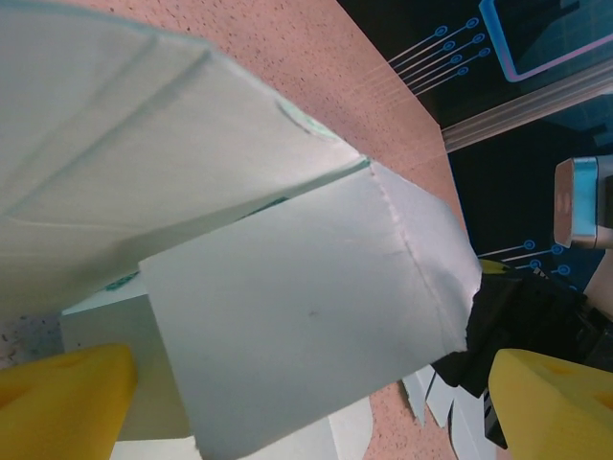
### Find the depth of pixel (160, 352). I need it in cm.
9.5 cm.

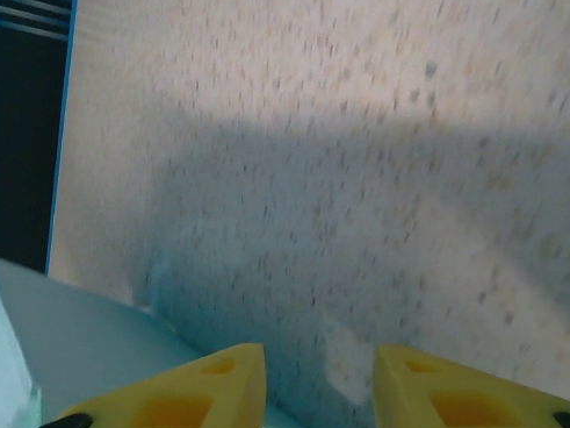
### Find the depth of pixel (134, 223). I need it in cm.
35.8 cm.

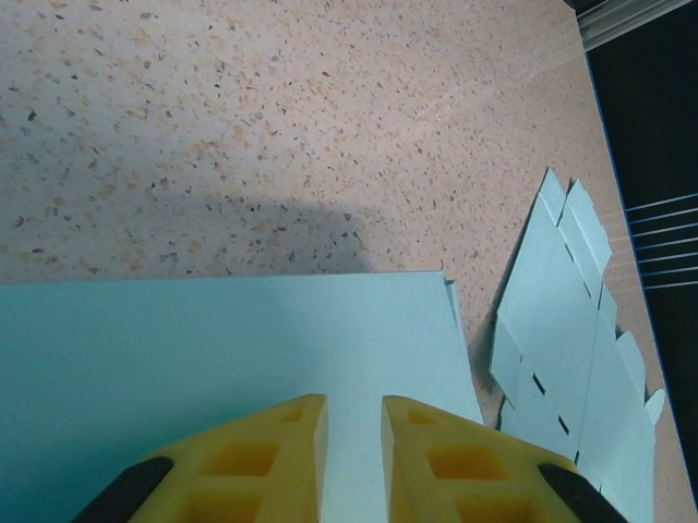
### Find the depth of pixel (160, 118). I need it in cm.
14.1 cm.

